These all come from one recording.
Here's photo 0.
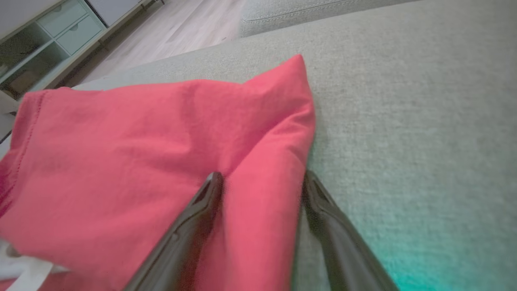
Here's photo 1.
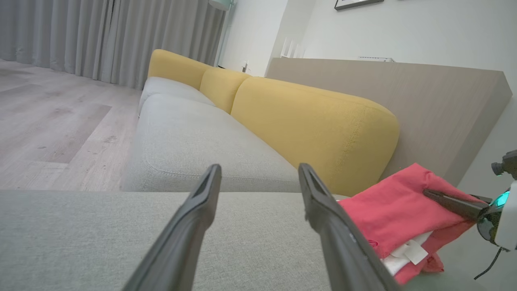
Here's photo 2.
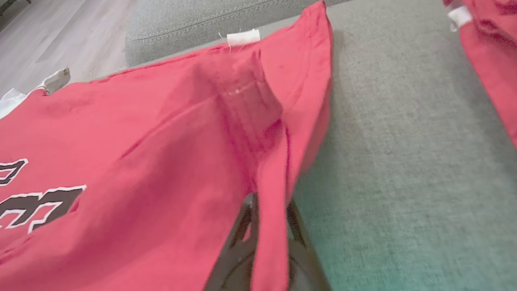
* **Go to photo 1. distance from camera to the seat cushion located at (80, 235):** 8.0in.
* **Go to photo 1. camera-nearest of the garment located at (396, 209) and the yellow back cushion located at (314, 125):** The garment.
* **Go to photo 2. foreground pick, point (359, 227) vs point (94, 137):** Point (359, 227).
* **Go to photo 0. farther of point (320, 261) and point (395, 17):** Point (395, 17).
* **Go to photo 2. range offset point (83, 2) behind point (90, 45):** 21.6in.
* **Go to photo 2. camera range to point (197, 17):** 17.1in.
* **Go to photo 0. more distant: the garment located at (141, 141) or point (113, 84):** Point (113, 84).
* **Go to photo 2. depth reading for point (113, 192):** 4.9in.
